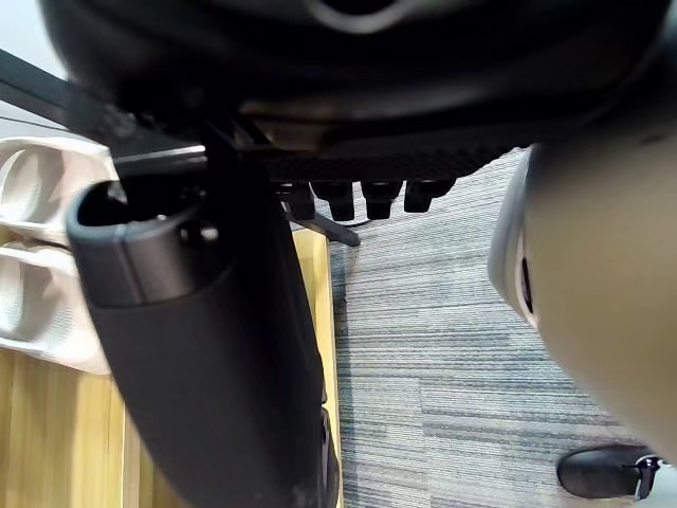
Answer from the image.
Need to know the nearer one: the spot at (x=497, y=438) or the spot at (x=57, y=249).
the spot at (x=57, y=249)
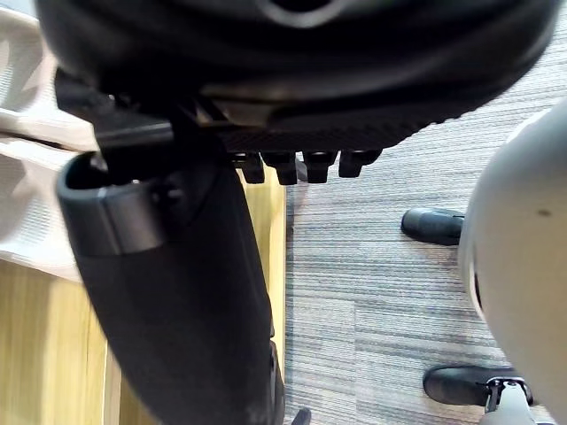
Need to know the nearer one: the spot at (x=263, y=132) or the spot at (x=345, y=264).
the spot at (x=263, y=132)
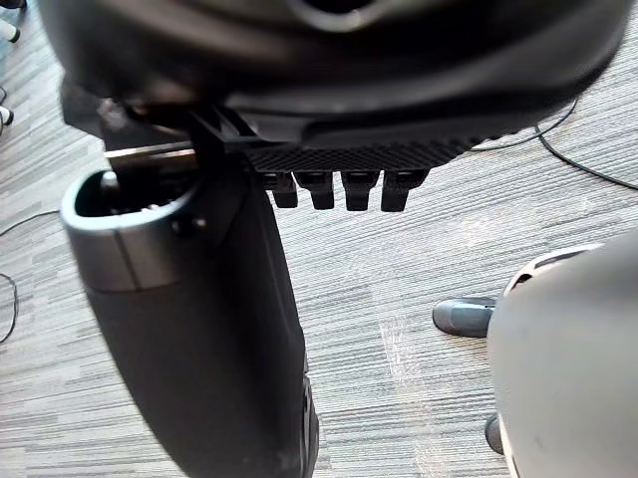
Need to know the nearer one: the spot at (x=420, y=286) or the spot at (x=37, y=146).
the spot at (x=420, y=286)
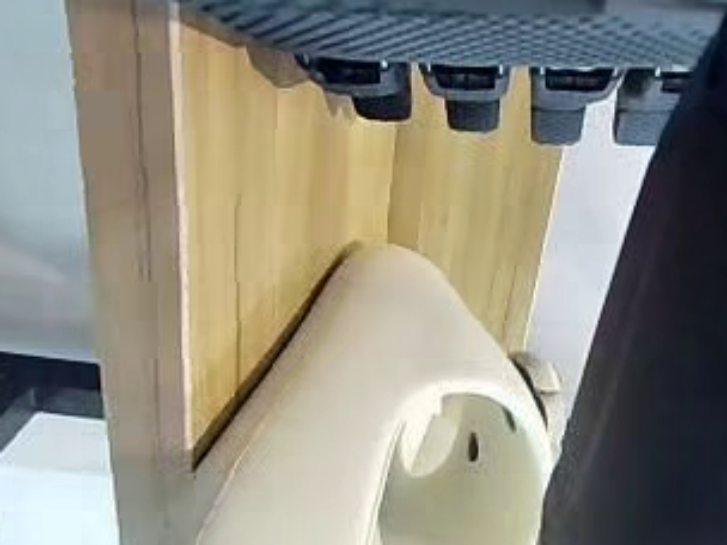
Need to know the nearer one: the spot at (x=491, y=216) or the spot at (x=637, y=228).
the spot at (x=637, y=228)
